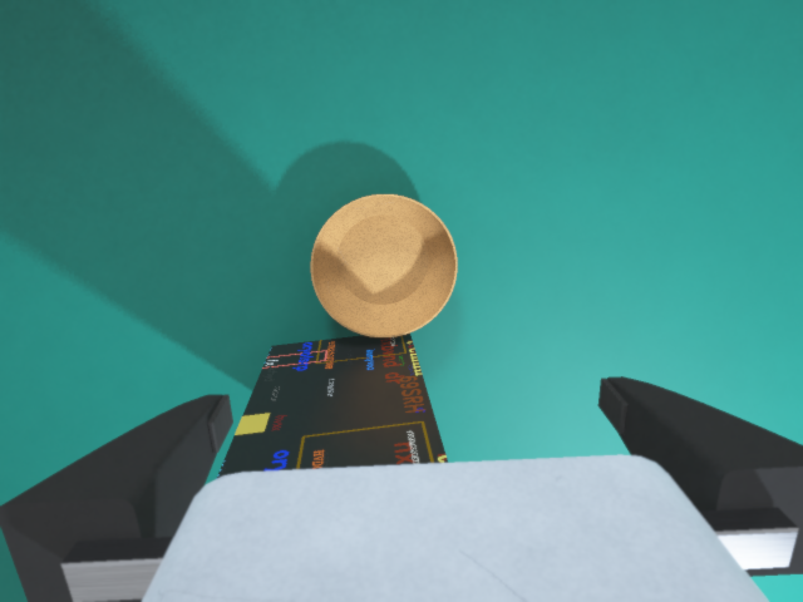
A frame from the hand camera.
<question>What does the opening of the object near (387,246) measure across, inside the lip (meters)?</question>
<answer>0.09 m.</answer>
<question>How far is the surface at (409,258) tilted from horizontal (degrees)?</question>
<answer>0 degrees.</answer>
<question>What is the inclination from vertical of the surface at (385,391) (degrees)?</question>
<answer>0 degrees.</answer>
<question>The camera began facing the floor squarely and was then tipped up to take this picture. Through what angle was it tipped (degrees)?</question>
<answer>17 degrees.</answer>
